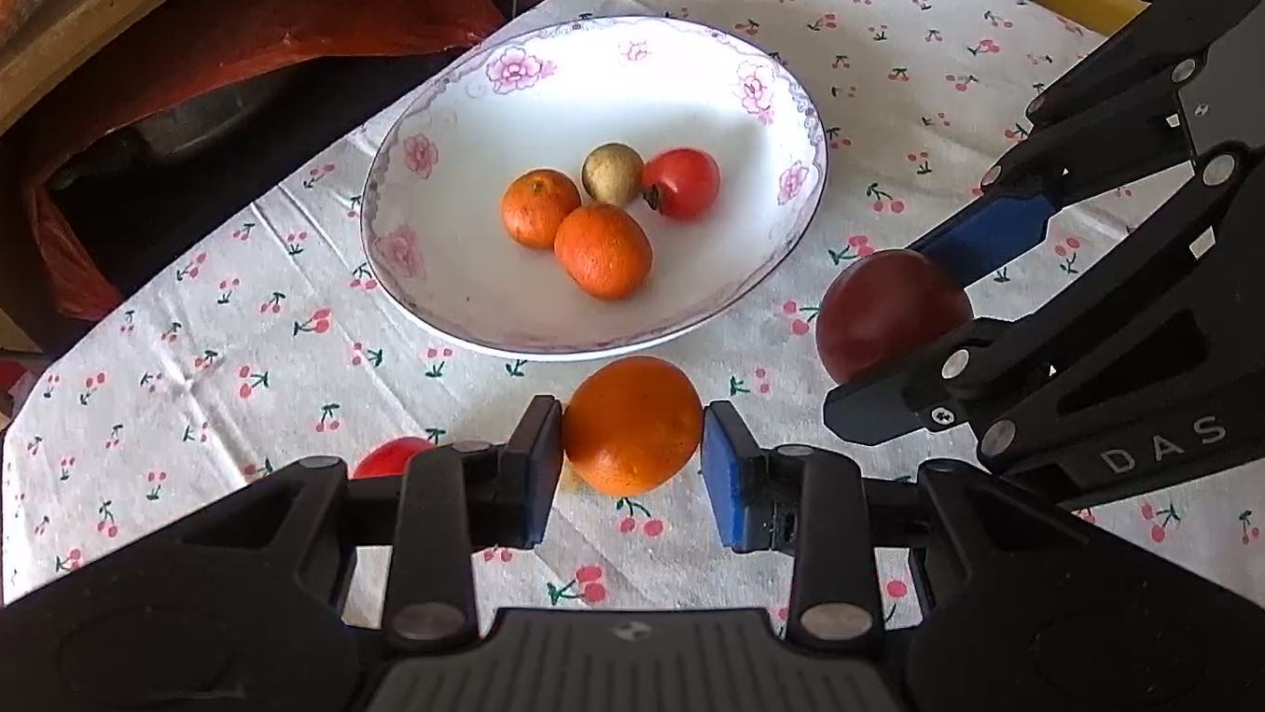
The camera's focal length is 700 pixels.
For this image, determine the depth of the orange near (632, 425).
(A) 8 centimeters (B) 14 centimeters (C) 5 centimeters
B
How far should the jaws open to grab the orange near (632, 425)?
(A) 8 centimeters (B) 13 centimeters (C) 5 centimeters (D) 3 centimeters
D
